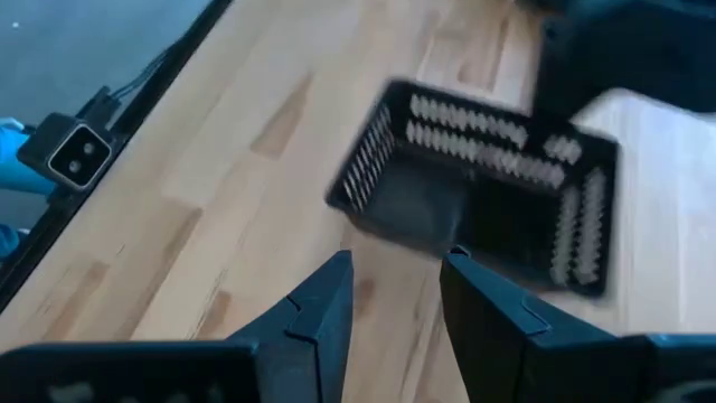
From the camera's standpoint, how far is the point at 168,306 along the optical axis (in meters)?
0.285

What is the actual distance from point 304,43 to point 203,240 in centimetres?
24.3

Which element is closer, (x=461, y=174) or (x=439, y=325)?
(x=439, y=325)

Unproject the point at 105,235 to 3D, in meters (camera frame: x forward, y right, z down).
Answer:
(0.299, -0.215, 0.027)

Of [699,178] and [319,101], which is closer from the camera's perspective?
[319,101]

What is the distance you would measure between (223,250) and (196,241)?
24mm

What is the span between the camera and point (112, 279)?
0.942 feet

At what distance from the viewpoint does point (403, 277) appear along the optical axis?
320 mm

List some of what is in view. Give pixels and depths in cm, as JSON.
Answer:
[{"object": "basket", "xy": [470, 202], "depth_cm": 33.5}]

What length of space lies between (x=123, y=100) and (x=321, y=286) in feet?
1.167

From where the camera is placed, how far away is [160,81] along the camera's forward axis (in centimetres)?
35.8

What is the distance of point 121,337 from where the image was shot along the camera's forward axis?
10.74 inches

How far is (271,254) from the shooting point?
311 mm

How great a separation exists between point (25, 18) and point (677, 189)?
1.914 metres

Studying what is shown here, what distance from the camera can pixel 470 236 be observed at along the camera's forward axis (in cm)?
32.5

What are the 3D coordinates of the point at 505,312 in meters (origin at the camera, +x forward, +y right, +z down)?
(0.067, 0.026, 0.021)

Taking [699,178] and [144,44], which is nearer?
[699,178]

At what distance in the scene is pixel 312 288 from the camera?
0.077 meters
